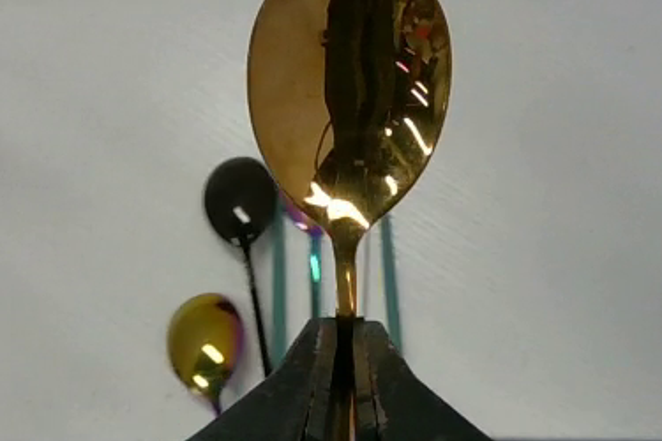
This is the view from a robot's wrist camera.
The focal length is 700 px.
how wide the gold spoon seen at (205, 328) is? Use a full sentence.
The real width of the gold spoon seen at (205, 328) is roughly 3.8 cm.
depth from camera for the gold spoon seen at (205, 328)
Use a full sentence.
The z-distance from the camera to the gold spoon seen at (205, 328) is 33.8 cm.
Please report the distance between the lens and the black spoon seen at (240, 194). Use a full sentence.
The black spoon seen at (240, 194) has a depth from the camera of 35.6 cm.
